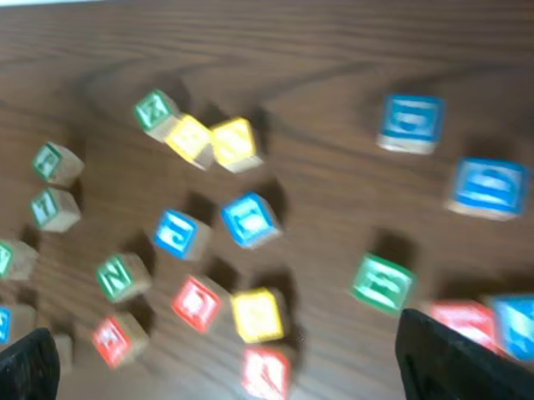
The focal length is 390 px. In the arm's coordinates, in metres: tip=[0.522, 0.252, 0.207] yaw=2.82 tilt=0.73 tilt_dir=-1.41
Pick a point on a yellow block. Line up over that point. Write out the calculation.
Yellow block: pixel (255, 304)
Going straight down, the gripper lands at: (324, 312)
Error right in the image ≈ -0.044 m
Error up in the image ≈ 0.006 m
Image right, in the arm's axes = (cos(yaw), sin(yaw)) = (cos(2.82), sin(2.82)) = (-0.949, 0.316)
Image up, in the arm's axes = (-sin(yaw), cos(yaw)) = (-0.316, -0.949)
Move = error right × image right + error up × image up = -0.044 × (-0.949, 0.316) + 0.006 × (-0.316, -0.949) = (0.040, -0.020) m
New position = tip + move = (0.522, 0.252) + (0.040, -0.020) = (0.562, 0.232) m
Distance to move = √(0.040² + (-0.020)²) = 0.045 m
Already lined up (within 0.02 m)? 0.045 ≥ 0.02, so no
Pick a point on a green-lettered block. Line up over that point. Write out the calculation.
Green-lettered block: pixel (382, 285)
Going straight down, the gripper lands at: (324, 312)
Error right in the image ≈ 0.040 m
Error up in the image ≈ 0.020 m
Image right, in the arm's axes = (cos(yaw), sin(yaw)) = (cos(2.82), sin(2.82)) = (-0.949, 0.316)
Image up, in the arm's axes = (-sin(yaw), cos(yaw)) = (-0.316, -0.949)
Move = error right × image right + error up × image up = 0.040 × (-0.949, 0.316) + 0.020 × (-0.316, -0.949) = (-0.044, -0.006) m
New position = tip + move = (0.522, 0.252) + (-0.044, -0.006) = (0.478, 0.246) m
Distance to move = √((-0.044)² + (-0.006)²) = 0.044 m
Already lined up (within 0.02 m)? 0.044 ≥ 0.02, so no
